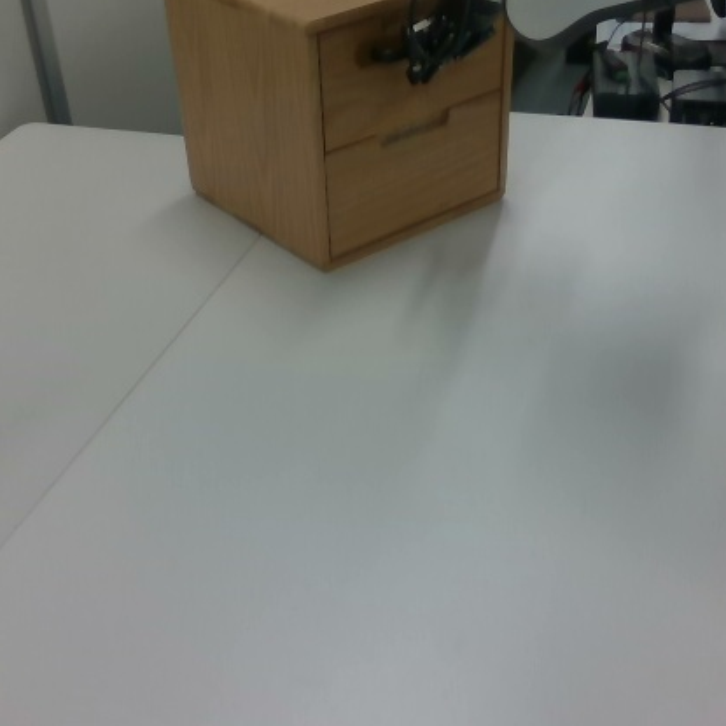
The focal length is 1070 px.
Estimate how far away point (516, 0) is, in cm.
105.4
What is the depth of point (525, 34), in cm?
107.3
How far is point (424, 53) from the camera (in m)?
1.31
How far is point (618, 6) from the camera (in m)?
1.01
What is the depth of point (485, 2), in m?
1.20
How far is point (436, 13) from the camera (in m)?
1.24
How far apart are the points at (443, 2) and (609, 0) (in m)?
0.26
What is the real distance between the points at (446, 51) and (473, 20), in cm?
9.6
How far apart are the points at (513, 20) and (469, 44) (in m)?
0.25
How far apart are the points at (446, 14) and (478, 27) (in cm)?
3.9
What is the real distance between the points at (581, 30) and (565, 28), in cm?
1.5
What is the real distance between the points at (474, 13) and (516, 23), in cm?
15.4
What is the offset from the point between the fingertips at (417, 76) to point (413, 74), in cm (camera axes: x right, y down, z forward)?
-0.7, 0.4, -2.2
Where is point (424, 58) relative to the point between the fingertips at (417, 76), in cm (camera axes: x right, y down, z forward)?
0.3, -0.5, -5.4
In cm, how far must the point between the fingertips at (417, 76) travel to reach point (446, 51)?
6.0
